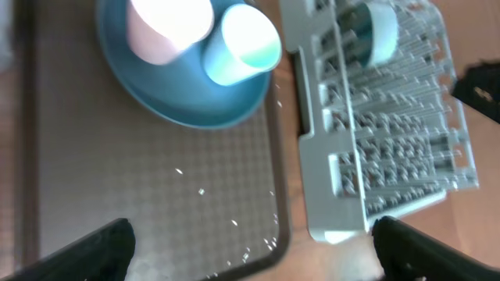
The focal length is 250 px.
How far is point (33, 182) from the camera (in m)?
0.23
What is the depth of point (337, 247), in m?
0.44
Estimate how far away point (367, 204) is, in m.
0.47
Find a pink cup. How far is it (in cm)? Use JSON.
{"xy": [170, 23], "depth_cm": 23.2}
